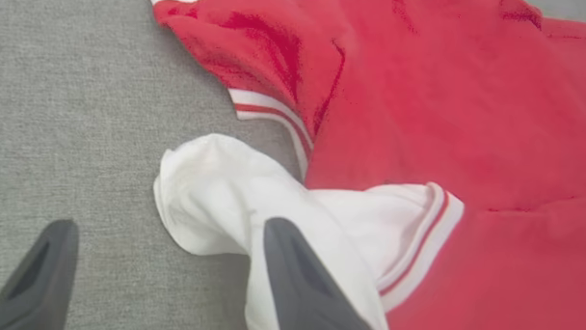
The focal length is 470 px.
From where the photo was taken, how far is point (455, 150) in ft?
0.918

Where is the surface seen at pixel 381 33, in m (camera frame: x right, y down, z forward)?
(0.051, -0.079, 0.306)

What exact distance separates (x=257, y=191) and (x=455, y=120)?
17.0 cm

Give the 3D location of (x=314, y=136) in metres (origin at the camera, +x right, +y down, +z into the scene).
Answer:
(0.009, -0.013, 0.220)

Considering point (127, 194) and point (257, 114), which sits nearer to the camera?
point (127, 194)

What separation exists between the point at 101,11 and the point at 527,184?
252 millimetres

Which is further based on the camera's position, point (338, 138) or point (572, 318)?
point (572, 318)

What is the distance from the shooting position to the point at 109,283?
0.172 meters

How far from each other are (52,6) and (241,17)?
102mm

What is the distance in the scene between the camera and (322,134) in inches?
8.48

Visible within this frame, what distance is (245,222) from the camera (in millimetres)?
156

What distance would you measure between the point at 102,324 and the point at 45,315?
3.91 inches

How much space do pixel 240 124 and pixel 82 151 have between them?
7.9 centimetres

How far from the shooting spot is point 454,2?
33.0 cm

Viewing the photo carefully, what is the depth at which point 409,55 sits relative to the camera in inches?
12.01

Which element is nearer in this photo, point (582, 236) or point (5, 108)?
point (5, 108)

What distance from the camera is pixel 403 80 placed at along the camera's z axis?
292 mm

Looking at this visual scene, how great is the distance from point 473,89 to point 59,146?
24.3 cm

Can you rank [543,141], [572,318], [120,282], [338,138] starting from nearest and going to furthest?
[120,282], [338,138], [572,318], [543,141]

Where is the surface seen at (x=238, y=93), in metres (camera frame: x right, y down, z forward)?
(-0.027, -0.036, 0.236)

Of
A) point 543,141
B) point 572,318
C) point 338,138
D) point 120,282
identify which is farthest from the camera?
point 543,141

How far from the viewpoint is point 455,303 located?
0.683 feet

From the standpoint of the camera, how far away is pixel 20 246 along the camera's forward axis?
165mm
